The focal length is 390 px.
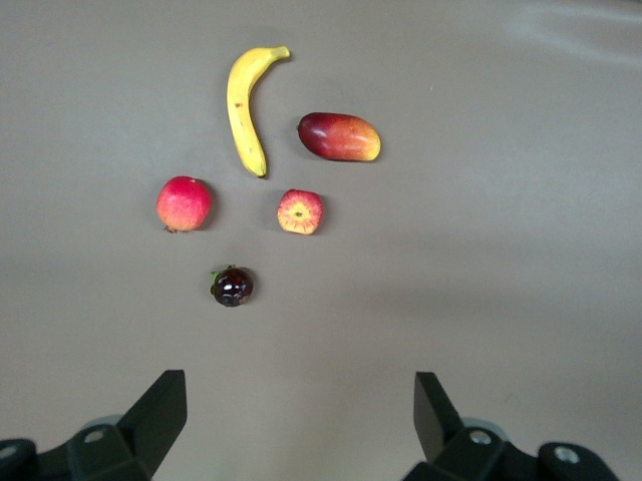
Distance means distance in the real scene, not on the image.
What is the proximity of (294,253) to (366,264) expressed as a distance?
11.7 cm

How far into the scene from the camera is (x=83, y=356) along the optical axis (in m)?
0.646

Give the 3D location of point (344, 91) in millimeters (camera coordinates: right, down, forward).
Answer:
(31, -232, 588)

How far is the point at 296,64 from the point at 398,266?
349 millimetres

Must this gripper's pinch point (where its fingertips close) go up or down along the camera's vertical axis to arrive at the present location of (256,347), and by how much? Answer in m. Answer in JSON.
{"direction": "down", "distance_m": 0.108}

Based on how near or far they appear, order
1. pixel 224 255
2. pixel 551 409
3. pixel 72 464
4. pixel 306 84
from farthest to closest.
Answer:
pixel 551 409, pixel 224 255, pixel 306 84, pixel 72 464

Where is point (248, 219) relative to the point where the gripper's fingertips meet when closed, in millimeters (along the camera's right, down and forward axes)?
(-110, -102, 452)

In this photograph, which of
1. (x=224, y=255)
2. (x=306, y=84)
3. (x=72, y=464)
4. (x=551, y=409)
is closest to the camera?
(x=72, y=464)

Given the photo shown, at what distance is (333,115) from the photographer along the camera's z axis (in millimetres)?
549

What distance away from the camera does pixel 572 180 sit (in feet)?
1.999

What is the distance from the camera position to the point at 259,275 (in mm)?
629

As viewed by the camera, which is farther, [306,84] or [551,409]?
[551,409]

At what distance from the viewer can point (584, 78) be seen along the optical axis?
587 mm

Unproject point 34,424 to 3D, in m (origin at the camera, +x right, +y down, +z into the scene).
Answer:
(-0.497, 0.309, 0.663)

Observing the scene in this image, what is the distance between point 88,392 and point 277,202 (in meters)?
0.458

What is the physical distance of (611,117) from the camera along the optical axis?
596mm

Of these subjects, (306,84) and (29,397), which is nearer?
(306,84)

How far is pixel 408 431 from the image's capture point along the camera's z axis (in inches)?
26.42

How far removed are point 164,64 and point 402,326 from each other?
1.814ft

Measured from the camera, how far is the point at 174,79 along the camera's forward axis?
0.583 metres

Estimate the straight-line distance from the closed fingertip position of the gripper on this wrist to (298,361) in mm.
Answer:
506

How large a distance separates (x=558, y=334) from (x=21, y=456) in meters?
0.729

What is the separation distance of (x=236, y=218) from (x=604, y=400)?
2.286 feet

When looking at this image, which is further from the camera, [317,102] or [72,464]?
[317,102]

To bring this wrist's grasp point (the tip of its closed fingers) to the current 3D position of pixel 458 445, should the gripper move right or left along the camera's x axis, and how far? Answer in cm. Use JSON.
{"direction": "right", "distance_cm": 4.6}

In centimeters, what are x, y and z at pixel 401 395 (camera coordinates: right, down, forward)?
(13.2, 25.7, 66.1)

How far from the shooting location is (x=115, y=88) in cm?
58.3
